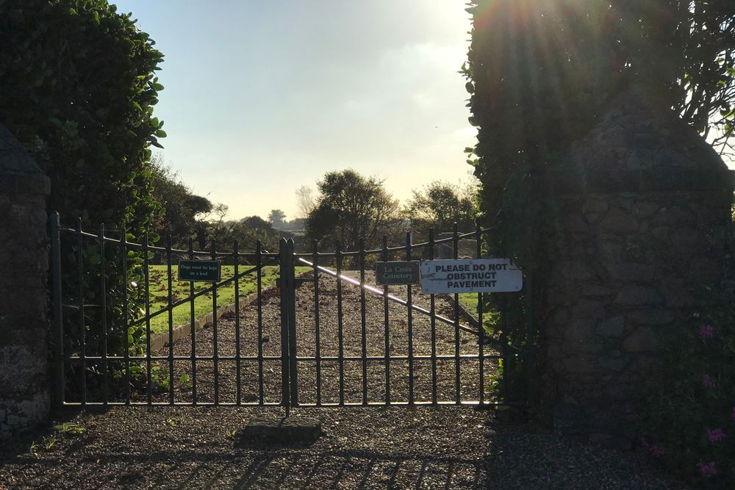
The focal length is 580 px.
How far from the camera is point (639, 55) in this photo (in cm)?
473

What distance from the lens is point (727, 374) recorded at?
3957 millimetres

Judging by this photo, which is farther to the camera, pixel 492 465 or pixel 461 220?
pixel 461 220

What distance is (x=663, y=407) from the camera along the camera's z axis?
13.7 feet

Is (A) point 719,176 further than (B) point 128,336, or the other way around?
(B) point 128,336

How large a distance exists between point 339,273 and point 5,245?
2.85 metres

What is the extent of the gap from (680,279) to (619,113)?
4.70 feet

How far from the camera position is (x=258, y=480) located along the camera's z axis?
4090 millimetres

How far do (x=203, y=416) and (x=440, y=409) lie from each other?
2285 millimetres

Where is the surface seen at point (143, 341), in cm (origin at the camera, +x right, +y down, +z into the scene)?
(-254, 109, 657)

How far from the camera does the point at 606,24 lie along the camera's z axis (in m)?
4.86

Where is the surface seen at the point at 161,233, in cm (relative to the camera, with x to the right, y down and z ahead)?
(-951, -51, 2670)

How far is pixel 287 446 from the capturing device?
15.4 feet

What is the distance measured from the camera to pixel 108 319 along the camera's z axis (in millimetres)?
6008

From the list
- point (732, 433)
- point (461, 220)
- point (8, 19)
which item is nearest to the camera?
point (732, 433)

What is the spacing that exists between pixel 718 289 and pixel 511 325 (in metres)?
1.64

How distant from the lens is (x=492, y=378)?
551 cm

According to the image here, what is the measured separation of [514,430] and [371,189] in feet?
94.3

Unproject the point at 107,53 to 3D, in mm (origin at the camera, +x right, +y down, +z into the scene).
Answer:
(-2630, -1935, 5859)

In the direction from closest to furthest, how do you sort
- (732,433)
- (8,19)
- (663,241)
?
(732,433)
(663,241)
(8,19)

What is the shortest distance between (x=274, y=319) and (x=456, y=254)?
7232 mm

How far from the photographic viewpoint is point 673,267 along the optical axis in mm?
4527

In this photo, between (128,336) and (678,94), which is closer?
(678,94)
